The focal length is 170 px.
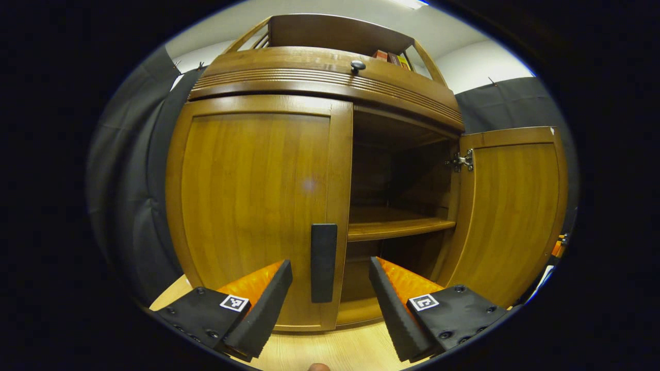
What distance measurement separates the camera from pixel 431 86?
0.252 m

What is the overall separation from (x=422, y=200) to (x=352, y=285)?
349mm

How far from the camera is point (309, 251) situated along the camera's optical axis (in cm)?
20.7

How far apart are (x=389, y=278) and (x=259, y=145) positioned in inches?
8.31

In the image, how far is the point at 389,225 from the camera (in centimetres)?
27.8

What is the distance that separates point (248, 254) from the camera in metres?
0.191

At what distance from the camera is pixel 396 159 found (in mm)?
543

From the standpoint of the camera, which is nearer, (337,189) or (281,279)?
(281,279)

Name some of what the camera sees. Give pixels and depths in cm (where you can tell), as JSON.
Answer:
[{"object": "books", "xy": [390, 55]}, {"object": "shoe cabinet", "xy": [330, 82], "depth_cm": 19.8}]

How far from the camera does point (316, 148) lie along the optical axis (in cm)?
20.5

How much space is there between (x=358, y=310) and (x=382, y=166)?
52.7 cm

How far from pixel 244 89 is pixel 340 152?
0.175 m

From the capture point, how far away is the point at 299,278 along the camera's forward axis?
0.207 meters

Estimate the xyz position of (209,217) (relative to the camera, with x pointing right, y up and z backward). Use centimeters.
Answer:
(-16.2, -4.6, -17.6)

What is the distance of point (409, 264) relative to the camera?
41.8 centimetres

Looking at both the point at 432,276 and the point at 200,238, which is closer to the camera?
the point at 200,238

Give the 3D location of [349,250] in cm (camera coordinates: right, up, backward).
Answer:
(7.0, -25.1, -53.4)

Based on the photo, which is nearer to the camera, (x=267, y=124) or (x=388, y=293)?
(x=388, y=293)
